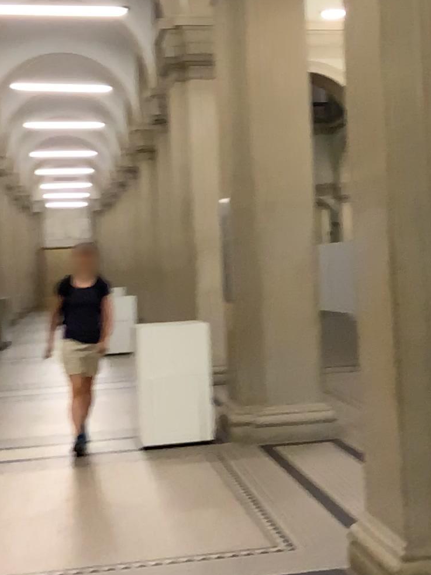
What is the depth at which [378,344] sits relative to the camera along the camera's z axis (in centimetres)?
425

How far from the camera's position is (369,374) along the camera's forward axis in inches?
172

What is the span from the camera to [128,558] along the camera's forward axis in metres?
4.91

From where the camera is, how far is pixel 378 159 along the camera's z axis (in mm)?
4144

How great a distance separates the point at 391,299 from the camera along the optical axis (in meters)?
4.15

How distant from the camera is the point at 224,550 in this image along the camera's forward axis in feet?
16.1

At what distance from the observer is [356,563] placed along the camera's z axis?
4459mm

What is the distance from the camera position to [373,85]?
13.7 feet

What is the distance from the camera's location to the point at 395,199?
13.4 ft
